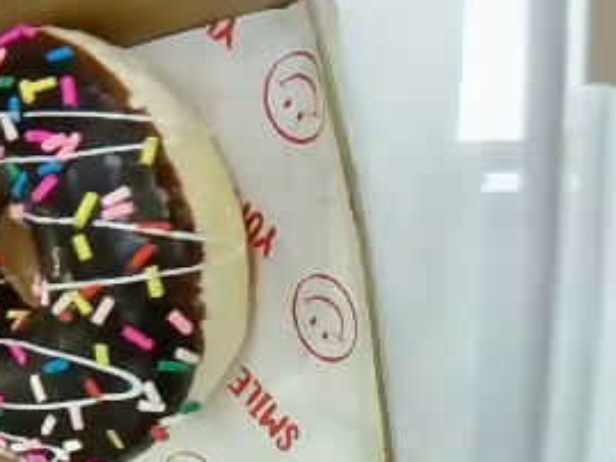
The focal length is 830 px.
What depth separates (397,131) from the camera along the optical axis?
0.624 ft

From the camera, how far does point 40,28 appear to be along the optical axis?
0.527ft

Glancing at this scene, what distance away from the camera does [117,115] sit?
158 mm

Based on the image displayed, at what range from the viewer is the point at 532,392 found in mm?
186

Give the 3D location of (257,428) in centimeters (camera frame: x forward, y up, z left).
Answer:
(20.2, -4.9, 1.3)

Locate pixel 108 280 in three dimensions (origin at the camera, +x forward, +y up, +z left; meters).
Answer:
(0.163, -0.010, 0.040)

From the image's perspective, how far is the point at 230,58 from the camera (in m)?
0.19

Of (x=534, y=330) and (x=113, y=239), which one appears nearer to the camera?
(x=113, y=239)

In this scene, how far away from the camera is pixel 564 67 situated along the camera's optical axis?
17.3 cm

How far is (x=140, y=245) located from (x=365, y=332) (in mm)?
60

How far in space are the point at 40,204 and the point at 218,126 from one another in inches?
1.94

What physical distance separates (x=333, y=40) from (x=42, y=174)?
0.236 ft

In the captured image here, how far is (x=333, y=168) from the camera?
18.9cm

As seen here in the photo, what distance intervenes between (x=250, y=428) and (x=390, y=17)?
105mm

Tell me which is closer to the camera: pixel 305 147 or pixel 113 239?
pixel 113 239

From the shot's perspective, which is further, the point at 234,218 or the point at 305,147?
the point at 305,147

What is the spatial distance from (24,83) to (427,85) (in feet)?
0.29

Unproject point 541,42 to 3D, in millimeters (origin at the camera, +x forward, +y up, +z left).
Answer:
(174, 42, -51)

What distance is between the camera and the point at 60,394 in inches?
6.66

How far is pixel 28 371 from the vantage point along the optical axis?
16.8cm

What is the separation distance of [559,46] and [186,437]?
131mm
